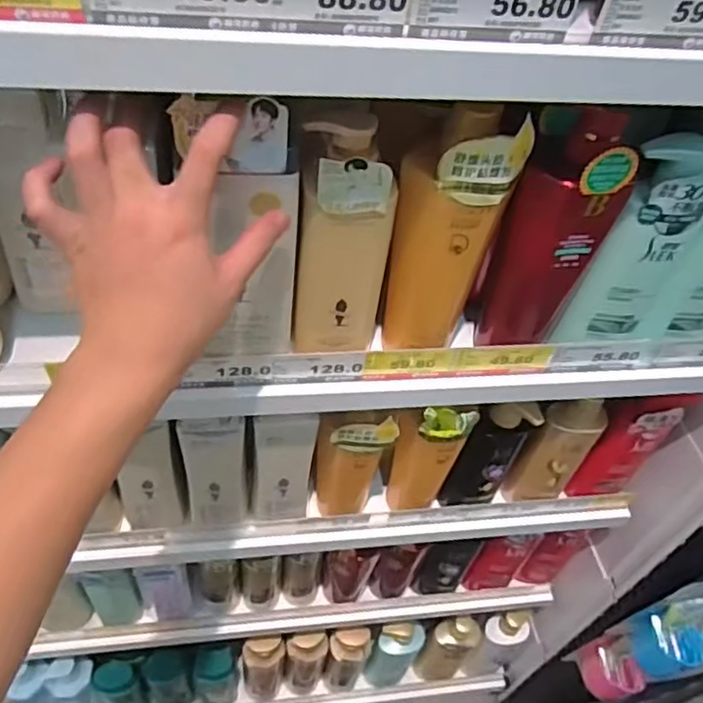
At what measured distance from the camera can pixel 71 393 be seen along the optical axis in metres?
0.33

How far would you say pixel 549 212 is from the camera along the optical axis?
47.1 centimetres

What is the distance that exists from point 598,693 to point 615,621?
0.17 m

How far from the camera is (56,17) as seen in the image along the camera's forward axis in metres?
0.30

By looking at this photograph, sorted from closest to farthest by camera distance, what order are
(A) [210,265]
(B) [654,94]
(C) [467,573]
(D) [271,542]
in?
(A) [210,265]
(B) [654,94]
(D) [271,542]
(C) [467,573]

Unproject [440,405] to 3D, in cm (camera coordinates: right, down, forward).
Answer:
(9.4, 5.6, 66.5)

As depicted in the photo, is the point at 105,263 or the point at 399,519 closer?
the point at 105,263

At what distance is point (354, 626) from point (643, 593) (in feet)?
1.54

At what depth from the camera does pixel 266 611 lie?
1.01 meters

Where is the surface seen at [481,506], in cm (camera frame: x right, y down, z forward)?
(16.6, 19.9, 81.5)

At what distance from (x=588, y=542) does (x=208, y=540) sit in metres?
0.59

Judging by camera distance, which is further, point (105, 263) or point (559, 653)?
point (559, 653)

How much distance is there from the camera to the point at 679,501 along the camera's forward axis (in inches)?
31.63

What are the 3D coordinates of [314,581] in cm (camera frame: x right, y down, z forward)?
(-5.7, 35.1, 96.4)

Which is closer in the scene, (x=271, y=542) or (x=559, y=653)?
(x=271, y=542)

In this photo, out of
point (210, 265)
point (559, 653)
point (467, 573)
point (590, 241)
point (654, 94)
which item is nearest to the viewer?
point (210, 265)

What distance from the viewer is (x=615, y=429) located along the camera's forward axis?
2.454 feet

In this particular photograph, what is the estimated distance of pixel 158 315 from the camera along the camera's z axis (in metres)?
0.35

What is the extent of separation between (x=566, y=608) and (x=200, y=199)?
3.338 ft

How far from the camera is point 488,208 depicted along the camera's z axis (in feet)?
1.43

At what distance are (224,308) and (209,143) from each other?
9.5cm

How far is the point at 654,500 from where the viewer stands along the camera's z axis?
849 mm

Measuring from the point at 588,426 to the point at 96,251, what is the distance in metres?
0.57
